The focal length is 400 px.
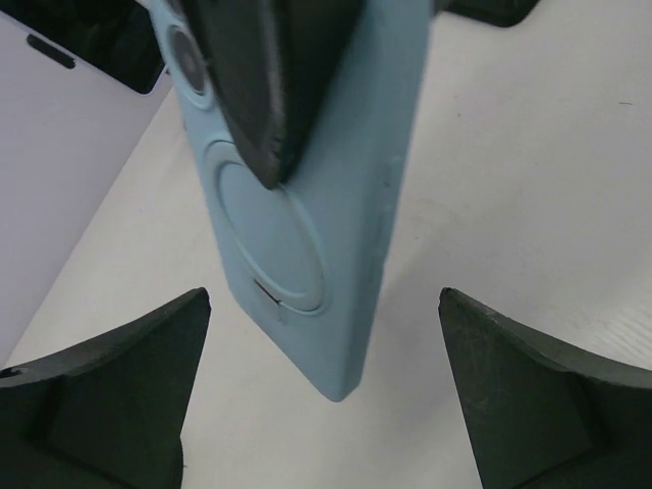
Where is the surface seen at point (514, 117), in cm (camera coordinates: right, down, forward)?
(12.8, -9.1, 27.2)

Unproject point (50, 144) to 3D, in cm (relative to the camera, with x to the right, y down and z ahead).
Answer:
(-37.6, -14.5, 53.5)

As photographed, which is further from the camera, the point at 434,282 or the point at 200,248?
the point at 200,248

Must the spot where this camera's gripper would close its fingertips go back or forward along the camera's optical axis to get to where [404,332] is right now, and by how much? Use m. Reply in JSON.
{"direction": "forward", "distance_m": 0.127}

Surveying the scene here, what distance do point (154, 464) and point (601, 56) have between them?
1.041 ft

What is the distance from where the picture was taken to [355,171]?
0.258 feet

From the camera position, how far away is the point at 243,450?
328 mm

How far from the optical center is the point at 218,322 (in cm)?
38.8

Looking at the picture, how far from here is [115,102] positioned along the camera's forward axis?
555mm

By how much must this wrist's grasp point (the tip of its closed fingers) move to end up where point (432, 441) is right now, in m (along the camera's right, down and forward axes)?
(0.066, 0.101, 0.097)

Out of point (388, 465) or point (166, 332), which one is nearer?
point (166, 332)

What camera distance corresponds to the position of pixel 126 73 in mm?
367

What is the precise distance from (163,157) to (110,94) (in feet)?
0.38

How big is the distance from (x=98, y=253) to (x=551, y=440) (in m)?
0.63

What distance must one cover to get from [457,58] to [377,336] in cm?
22.4

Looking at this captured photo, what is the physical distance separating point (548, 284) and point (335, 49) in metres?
0.22

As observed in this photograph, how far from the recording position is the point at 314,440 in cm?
29.3

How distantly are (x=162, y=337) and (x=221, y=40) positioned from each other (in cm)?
7.6

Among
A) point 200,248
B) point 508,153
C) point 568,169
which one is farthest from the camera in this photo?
point 200,248

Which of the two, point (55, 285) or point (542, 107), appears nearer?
point (542, 107)

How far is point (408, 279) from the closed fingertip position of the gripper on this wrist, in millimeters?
148

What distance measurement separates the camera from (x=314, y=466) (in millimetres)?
288

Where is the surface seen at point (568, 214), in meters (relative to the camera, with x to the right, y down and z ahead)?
(0.144, -0.022, 0.237)

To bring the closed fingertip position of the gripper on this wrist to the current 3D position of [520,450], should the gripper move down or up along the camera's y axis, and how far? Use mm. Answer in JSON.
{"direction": "down", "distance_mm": 27}

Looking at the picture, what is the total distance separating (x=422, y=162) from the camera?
30.5 centimetres

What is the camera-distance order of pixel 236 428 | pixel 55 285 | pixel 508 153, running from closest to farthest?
pixel 508 153 → pixel 236 428 → pixel 55 285

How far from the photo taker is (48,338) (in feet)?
1.96
